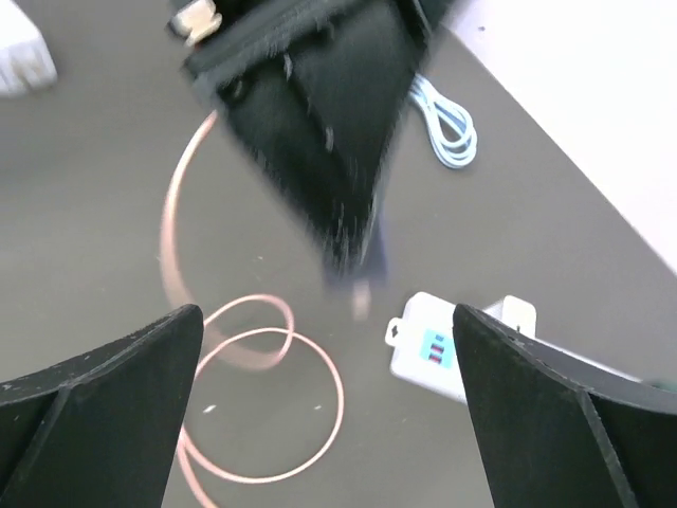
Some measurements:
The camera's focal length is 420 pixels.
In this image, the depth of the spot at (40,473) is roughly 67 mm.
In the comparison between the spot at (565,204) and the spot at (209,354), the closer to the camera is the spot at (209,354).
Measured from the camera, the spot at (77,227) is 367 mm away.
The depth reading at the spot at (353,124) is 129 mm.
